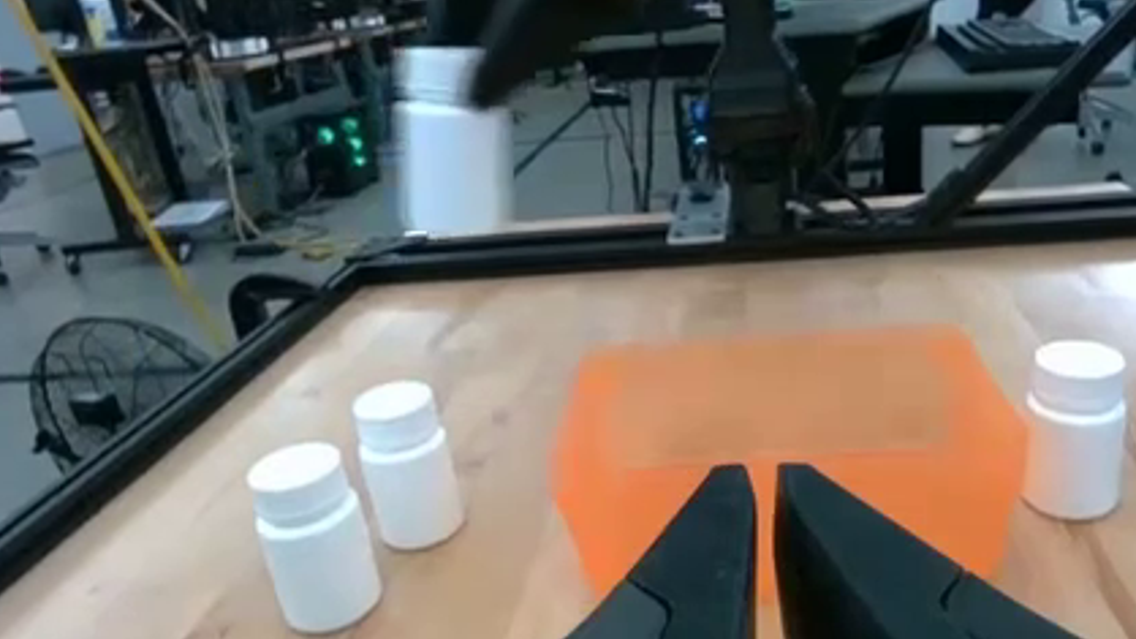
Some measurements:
Is the breadth of the round white cap at column 1080, row 368 smaller than 8 centimetres?
Yes.
depth of the round white cap at column 1080, row 368
36.8 centimetres.
